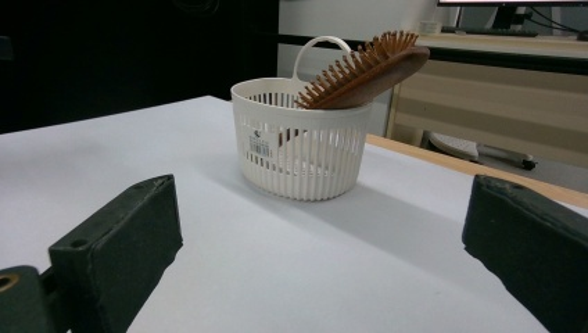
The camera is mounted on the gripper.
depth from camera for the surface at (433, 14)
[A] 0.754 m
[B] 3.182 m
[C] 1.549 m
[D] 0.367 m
C
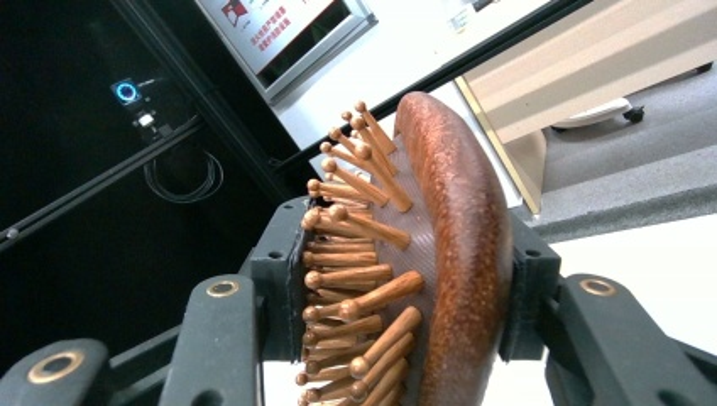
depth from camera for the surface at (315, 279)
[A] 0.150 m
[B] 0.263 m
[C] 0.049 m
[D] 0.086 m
D
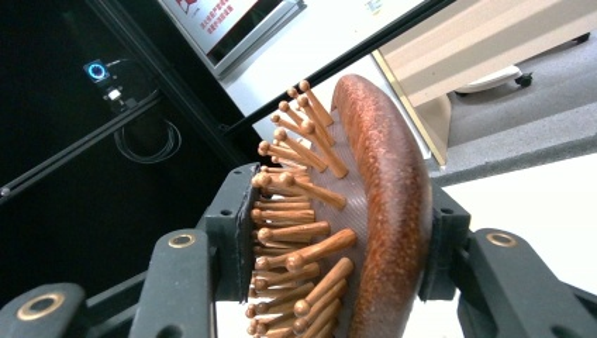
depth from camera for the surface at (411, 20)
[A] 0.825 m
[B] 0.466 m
A
